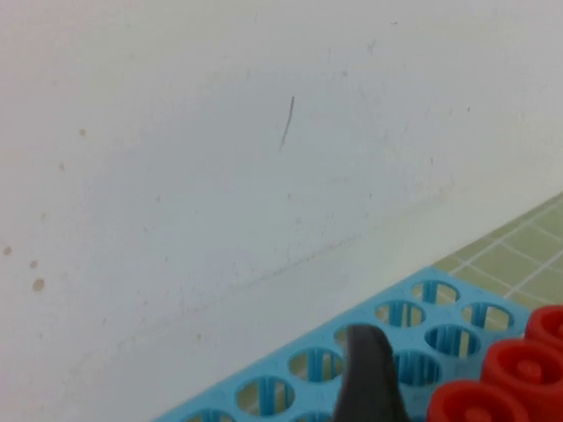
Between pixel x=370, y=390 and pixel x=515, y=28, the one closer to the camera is pixel x=370, y=390.
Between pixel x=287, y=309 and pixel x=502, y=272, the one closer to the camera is pixel x=287, y=309.
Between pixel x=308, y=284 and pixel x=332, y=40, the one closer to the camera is pixel x=332, y=40.
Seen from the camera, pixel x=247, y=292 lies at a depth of 0.329 m.
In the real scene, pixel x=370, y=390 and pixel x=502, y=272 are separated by 0.381 m, point to point.
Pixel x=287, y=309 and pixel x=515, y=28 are 0.242 m apart.
